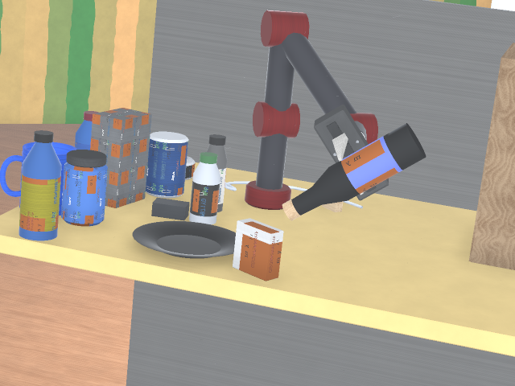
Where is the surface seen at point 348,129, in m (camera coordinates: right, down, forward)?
(0.148, -0.102, 1.912)

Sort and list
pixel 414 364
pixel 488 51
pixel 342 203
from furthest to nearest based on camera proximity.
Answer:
pixel 414 364
pixel 488 51
pixel 342 203

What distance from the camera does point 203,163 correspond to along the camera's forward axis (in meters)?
2.016

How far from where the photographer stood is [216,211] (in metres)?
2.041

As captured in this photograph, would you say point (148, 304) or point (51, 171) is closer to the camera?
point (51, 171)

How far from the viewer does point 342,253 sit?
1957mm

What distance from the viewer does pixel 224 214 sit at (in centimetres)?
210.8

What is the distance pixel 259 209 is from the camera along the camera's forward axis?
2.161m

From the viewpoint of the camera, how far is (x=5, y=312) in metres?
3.183

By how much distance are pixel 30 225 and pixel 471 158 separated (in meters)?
0.985

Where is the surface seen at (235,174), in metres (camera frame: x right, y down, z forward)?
(-0.045, -0.038, 2.391)

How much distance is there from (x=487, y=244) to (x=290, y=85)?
457mm

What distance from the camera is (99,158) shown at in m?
1.937

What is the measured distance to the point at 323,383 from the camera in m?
2.627

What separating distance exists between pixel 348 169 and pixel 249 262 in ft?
0.685

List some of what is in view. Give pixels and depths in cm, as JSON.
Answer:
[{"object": "can", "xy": [166, 164], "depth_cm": 214.8}, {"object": "plate", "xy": [186, 239], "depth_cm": 193.2}]

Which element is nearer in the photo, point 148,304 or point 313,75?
point 313,75

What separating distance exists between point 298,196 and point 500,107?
367mm
